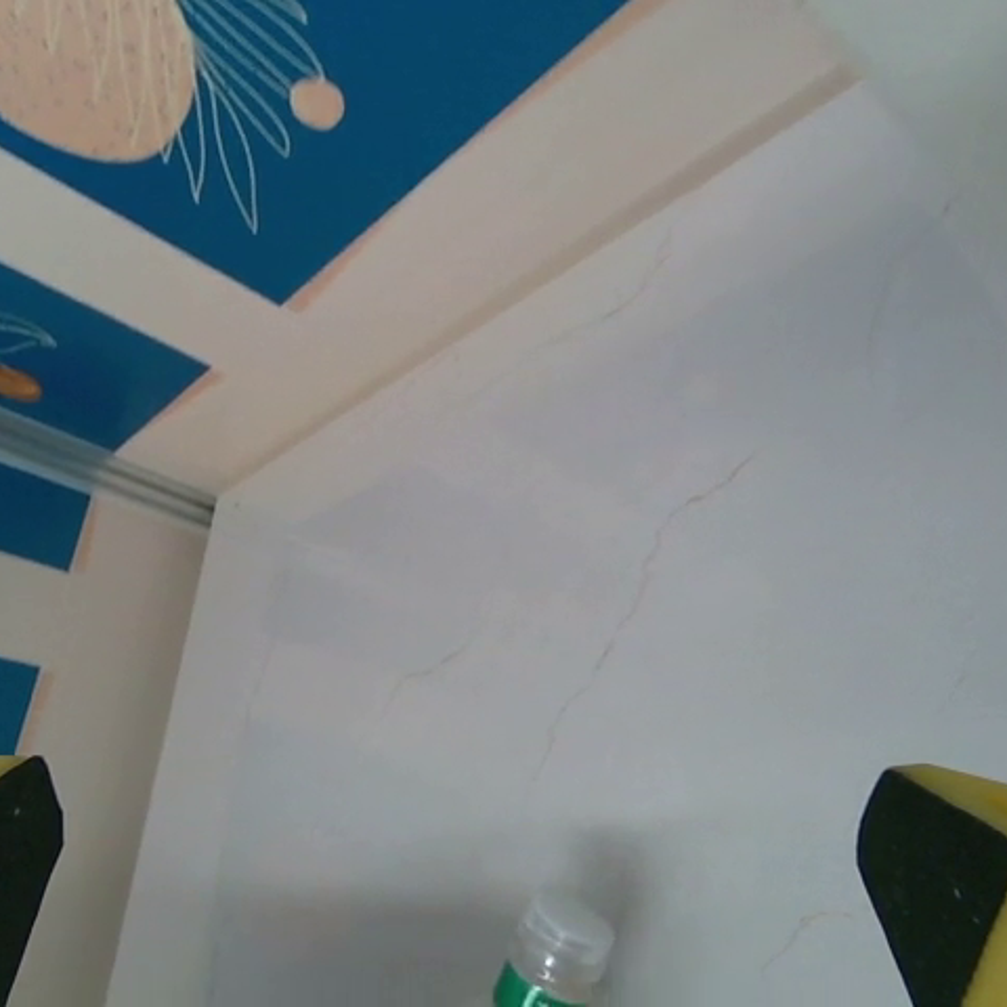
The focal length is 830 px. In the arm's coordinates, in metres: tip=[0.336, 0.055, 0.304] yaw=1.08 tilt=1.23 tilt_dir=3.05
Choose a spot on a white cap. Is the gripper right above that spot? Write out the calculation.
White cap: at (561, 928)
Going straight down, the gripper lands: right of the image
Gap right in the image ≈ -0.208 m
Gap up in the image ≈ 0.022 m
Image right, in the arm's axes = (cos(yaw), sin(yaw)) = (cos(1.08), sin(1.08)) = (0.471, 0.882)
Image up, in the arm's axes = (-sin(yaw), cos(yaw)) = (-0.882, 0.471)
Move = gap right × image right + gap up × image up = -0.208 × (0.471, 0.882) + 0.022 × (-0.882, 0.471) = (-0.117, -0.173) m
Target = tip + move = (0.336, 0.055) + (-0.117, -0.173) = (0.219, -0.118) m
Distance to move = √((-0.117)² + (-0.173)²) = 0.209 m
Lined up (within 0.02 m)? 0.209 ≥ 0.02, so no
